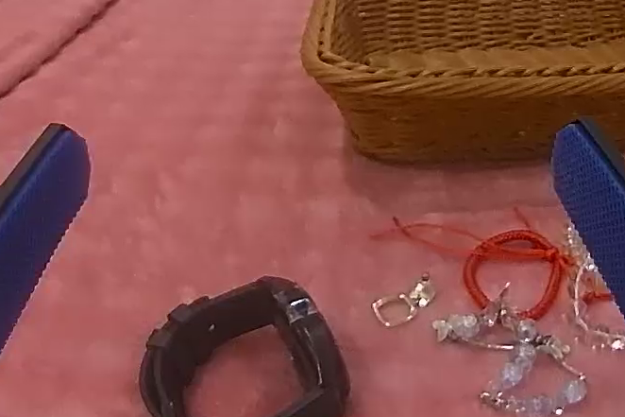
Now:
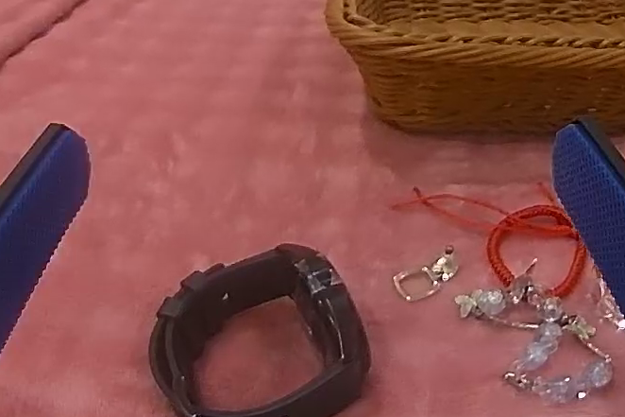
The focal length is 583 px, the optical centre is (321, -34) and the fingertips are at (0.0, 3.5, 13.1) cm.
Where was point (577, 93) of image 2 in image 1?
[550, 118]
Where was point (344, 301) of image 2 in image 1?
[322, 329]
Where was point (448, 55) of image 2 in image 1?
[419, 90]
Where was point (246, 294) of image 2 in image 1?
[232, 325]
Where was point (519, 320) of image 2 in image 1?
[495, 341]
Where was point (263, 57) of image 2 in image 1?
[247, 94]
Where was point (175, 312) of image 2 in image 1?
[162, 342]
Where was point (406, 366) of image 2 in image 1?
[386, 389]
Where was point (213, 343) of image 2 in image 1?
[201, 372]
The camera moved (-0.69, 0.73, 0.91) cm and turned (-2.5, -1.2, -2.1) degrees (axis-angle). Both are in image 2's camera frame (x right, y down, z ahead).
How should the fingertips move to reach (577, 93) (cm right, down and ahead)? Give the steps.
Match in image 1: (550, 118)
Lens distortion: too large to triangulate
Depth ≈ 25.5 cm
Right of the camera ≈ 12.2 cm
Down from the camera ≈ 6.1 cm
Offset = (right, down, depth) - fingertips = (12.2, 6.1, 25.5) - (0.0, 3.5, 13.1) = (12.2, 2.6, 12.4) cm
Would closing now pinch that exact spot? no
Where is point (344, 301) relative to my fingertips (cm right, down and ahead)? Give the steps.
Match in image 1: (322, 329)
Lens distortion: too large to triangulate
Depth ≈ 14.6 cm
Right of the camera ≈ 0.6 cm
Down from the camera ≈ 9.5 cm
Offset = (right, down, depth) - fingertips = (0.6, 9.5, 14.6) - (0.0, 3.5, 13.1) = (0.6, 6.0, 1.5) cm
Would closing now pinch that exact spot? no
